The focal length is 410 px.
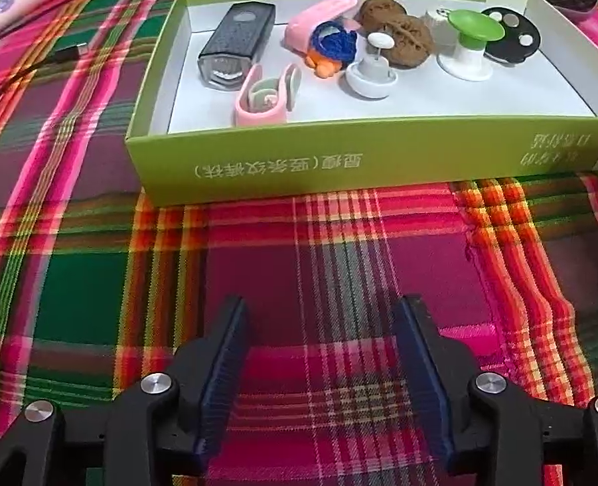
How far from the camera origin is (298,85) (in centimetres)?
18.6

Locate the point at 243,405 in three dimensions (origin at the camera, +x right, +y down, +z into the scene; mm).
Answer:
(-16, 48, 113)

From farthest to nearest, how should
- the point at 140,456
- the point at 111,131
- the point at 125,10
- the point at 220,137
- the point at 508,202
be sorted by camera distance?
the point at 125,10 > the point at 111,131 > the point at 508,202 > the point at 220,137 > the point at 140,456

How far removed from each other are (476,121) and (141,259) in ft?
0.420

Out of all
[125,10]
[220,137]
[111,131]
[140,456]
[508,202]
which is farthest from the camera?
[125,10]

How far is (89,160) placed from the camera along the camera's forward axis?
16.9 cm

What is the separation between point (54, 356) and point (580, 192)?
221 millimetres

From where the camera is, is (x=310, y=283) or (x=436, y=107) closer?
(x=310, y=283)

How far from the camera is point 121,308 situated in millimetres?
130

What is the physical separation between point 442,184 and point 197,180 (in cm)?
9.5

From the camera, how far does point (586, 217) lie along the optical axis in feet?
0.476

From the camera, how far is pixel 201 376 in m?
0.085

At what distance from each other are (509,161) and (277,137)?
9.3 centimetres

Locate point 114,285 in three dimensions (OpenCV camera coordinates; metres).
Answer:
(-0.066, 0.016, 0.135)

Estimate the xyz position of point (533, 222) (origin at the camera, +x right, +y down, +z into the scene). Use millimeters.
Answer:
(94, -7, 145)

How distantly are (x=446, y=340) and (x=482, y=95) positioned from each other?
152 mm

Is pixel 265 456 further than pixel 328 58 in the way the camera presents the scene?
No

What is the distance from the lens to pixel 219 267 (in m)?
0.139

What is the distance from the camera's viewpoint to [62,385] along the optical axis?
0.114 metres

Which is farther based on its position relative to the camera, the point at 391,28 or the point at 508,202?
the point at 391,28

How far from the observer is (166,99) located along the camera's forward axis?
0.568 ft

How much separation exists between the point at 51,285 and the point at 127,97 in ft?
0.361

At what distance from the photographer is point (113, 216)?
0.497 feet
